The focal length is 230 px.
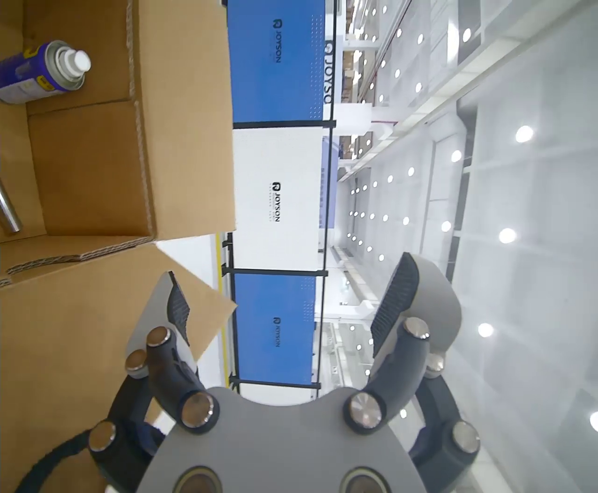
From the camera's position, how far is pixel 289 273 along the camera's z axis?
2.51 meters

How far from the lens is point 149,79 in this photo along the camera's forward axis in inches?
8.93

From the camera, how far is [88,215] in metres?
0.26

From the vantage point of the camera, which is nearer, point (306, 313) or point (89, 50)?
point (89, 50)

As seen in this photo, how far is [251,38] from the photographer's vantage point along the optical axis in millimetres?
2049

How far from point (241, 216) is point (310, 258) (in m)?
0.88

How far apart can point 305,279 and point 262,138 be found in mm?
1562

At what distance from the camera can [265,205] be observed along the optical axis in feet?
7.88

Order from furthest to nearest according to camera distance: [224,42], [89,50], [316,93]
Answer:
[316,93] → [224,42] → [89,50]

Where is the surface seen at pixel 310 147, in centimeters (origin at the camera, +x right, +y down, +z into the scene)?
(24.3, -105.0, 224.2)

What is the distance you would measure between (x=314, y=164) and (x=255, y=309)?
68.08 inches

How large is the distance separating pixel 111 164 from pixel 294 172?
2.20 meters

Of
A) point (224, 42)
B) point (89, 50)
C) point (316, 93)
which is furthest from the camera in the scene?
point (316, 93)

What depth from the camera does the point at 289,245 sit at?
2.45 meters

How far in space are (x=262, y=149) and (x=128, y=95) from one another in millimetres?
2247

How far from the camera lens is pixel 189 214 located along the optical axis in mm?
291

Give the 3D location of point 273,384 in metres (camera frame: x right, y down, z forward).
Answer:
(-0.158, 1.630, 2.758)

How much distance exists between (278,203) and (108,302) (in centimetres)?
224.9

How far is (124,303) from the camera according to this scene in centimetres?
21.5

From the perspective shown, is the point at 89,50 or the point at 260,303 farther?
the point at 260,303

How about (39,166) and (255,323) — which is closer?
(39,166)

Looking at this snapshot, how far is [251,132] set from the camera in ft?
7.42

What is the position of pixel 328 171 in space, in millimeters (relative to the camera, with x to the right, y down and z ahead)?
(429, -821, 2283)
